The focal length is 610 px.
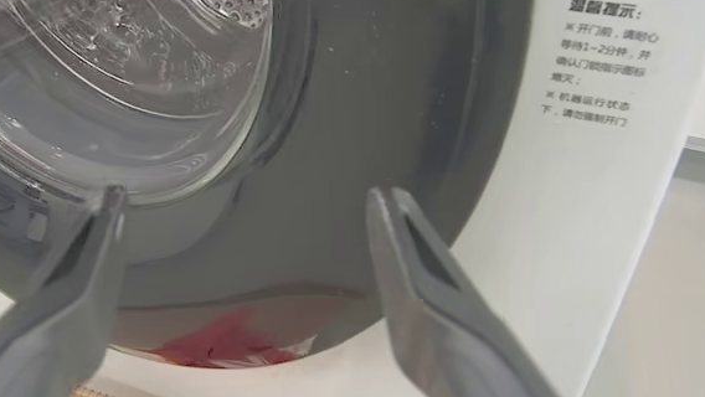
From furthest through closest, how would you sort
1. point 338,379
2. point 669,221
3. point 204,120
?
point 669,221
point 338,379
point 204,120

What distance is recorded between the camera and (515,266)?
290 millimetres

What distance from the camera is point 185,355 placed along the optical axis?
347 millimetres

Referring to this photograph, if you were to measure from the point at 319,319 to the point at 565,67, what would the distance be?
0.146m

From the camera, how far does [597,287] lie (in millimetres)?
283

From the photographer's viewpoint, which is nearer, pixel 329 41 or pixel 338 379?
pixel 329 41

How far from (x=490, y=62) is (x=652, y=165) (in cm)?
8.7

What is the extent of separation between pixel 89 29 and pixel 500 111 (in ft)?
0.785

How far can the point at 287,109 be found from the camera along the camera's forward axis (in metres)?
0.234

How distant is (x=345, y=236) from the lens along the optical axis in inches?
10.03

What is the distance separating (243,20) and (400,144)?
11.4 cm

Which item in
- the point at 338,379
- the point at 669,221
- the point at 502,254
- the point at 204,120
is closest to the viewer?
the point at 502,254

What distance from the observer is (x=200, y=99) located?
32.6cm

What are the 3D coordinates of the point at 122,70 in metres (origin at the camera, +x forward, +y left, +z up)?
(0.338, 0.132, 0.076)

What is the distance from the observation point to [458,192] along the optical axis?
22.5cm

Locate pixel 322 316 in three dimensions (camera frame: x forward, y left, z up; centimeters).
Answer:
(28.6, 1.4, -5.4)

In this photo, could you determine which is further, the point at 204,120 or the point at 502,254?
the point at 204,120

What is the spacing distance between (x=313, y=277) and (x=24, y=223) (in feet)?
0.664

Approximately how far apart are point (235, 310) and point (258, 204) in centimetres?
6.9

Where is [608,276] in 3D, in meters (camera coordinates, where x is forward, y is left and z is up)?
(0.279, -0.104, -0.032)

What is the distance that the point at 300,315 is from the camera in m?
0.291

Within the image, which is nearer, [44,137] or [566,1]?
[566,1]

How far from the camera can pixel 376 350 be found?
1.154 ft
